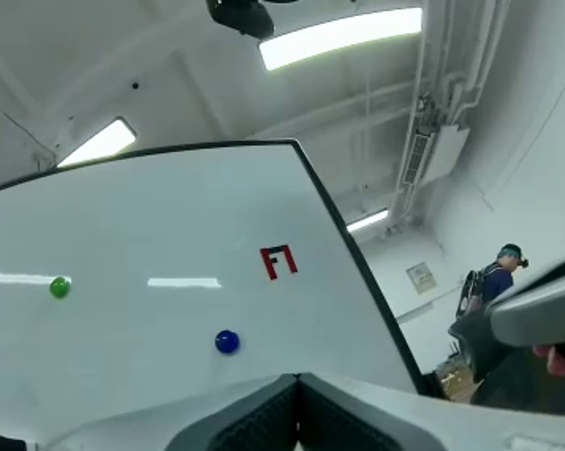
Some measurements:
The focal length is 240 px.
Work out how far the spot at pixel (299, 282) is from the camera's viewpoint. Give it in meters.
Approximately 0.357 m.
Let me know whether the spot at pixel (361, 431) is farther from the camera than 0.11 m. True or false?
False.
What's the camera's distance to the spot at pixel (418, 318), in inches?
Approximately 157.8 in.
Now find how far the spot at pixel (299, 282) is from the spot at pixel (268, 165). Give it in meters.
Approximately 0.279 m.
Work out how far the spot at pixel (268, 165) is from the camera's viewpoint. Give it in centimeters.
Approximately 51.8 cm.
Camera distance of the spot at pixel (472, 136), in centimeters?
Approximately 275.9 cm.
